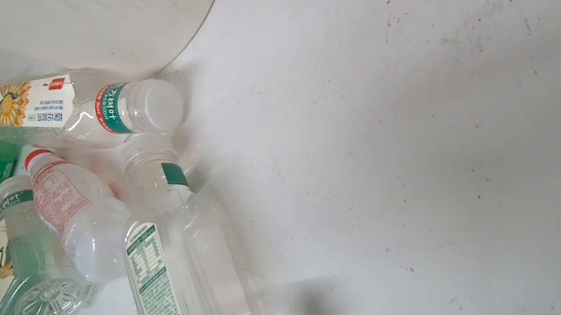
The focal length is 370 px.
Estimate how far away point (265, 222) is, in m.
0.269
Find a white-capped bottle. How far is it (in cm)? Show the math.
Pixel: (78, 106)
Edge pixels: (86, 144), (87, 69)
Size in pixels = √((87 − 86)² + (144 − 69)²) = 75 px
Actual size ≈ 6.0 cm
Depth = focal length × actual size / size in pixels = 370 × 6.0 / 75 = 29.6 cm
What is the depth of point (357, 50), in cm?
25.5
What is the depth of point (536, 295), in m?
0.187
